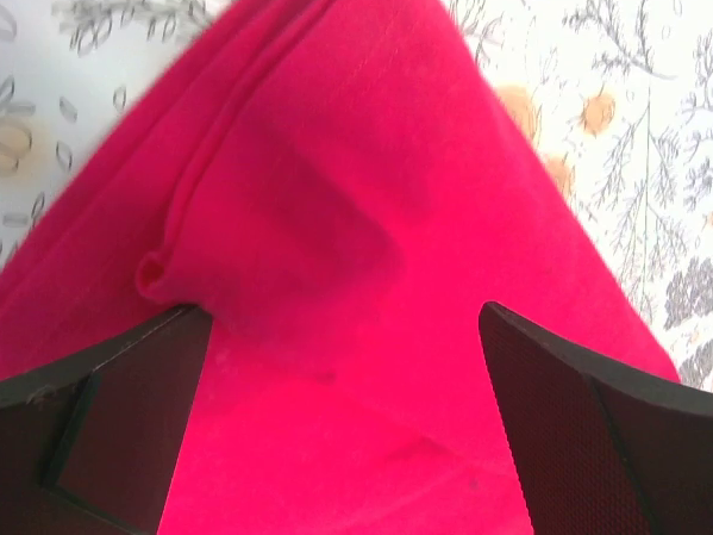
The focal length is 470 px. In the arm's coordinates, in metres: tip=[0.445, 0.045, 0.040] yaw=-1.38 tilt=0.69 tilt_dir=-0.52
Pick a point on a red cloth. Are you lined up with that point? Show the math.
Red cloth: at (324, 182)
Going straight down, the gripper lands at: (312, 283)
Gap right in the image ≈ 0.005 m
Gap up in the image ≈ 0.037 m
Image right, in the arm's axes = (cos(yaw), sin(yaw)) = (cos(-1.38), sin(-1.38)) = (0.190, -0.982)
Image up, in the arm's axes = (-sin(yaw), cos(yaw)) = (0.982, 0.190)
Move = gap right × image right + gap up × image up = 0.005 × (0.190, -0.982) + 0.037 × (0.982, 0.190) = (0.037, 0.002) m
Target = tip + move = (0.445, 0.045) + (0.037, 0.002) = (0.482, 0.047) m
Distance to move = √(0.037² + 0.002²) = 0.037 m
Lined up (within 0.02 m)? 0.037 ≥ 0.02, so no
